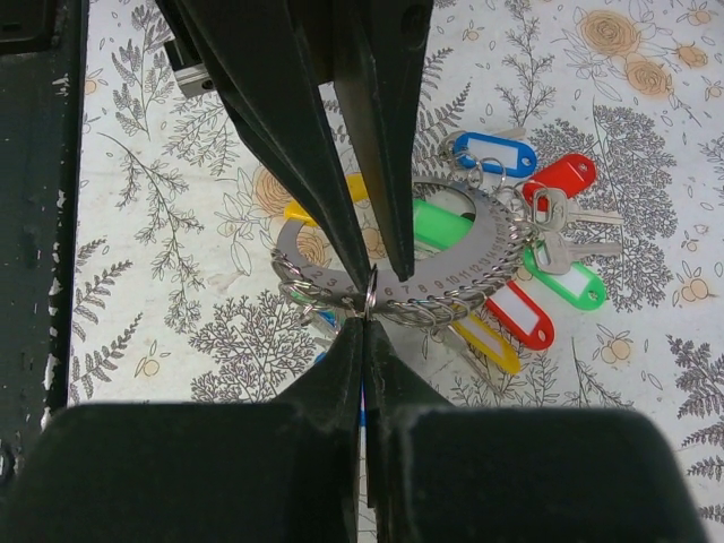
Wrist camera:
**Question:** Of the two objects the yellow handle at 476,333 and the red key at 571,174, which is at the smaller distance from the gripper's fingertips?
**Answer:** the yellow handle

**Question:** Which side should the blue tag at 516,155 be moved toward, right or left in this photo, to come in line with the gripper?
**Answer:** left

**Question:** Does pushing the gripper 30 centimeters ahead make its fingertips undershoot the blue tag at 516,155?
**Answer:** no

